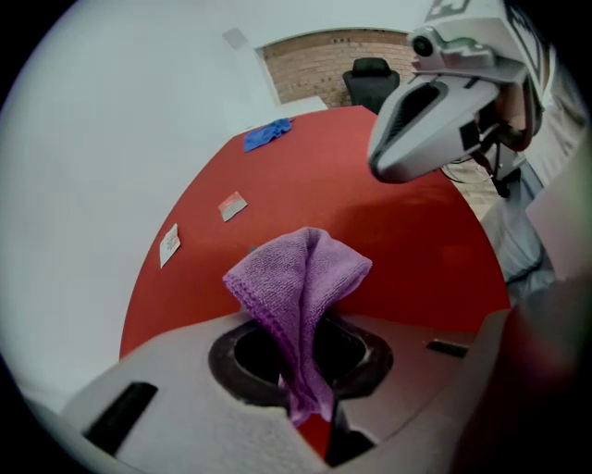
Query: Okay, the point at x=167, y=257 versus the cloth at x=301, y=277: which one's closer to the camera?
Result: cloth at x=301, y=277
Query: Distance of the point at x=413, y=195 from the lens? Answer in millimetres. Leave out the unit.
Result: 185
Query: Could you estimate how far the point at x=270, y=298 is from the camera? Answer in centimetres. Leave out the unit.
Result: 7.0
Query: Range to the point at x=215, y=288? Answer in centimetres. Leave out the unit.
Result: 19.1
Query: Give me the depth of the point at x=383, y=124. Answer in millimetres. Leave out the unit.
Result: 89
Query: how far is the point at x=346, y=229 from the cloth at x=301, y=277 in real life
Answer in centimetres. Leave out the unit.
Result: 12.1
